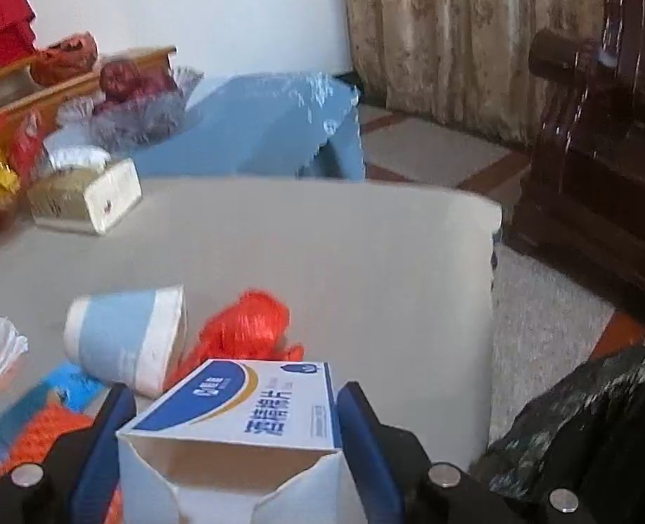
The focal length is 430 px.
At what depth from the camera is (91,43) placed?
1.17 metres

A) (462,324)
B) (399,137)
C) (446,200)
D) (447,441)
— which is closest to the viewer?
(447,441)

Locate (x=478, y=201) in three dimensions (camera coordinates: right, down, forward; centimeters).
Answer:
(16.9, -6.5, 43.9)

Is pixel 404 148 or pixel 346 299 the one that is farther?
pixel 404 148

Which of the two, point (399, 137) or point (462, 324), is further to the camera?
point (399, 137)

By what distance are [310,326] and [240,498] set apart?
0.21 metres

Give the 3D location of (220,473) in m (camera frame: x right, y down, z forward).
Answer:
(-0.022, 0.049, 0.090)

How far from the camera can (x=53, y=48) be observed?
3.644 ft

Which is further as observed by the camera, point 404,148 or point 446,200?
point 404,148

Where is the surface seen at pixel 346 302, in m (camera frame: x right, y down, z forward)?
(0.018, 0.029, 0.316)

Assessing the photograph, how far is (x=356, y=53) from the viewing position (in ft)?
7.58

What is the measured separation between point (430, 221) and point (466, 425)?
0.705 feet

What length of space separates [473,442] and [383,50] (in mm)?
2326

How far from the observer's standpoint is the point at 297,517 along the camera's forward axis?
0.279 feet

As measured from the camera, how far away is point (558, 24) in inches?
54.24

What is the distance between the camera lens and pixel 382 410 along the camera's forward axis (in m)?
0.24

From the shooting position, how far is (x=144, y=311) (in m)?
0.26

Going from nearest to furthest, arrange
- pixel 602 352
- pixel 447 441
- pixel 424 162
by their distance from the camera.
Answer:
pixel 447 441 < pixel 602 352 < pixel 424 162

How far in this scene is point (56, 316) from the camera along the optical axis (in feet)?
1.04

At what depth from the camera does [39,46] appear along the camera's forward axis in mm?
1271

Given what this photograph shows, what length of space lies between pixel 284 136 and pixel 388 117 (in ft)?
5.21

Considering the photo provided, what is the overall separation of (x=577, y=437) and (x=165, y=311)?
0.27 meters

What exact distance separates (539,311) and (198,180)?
877mm
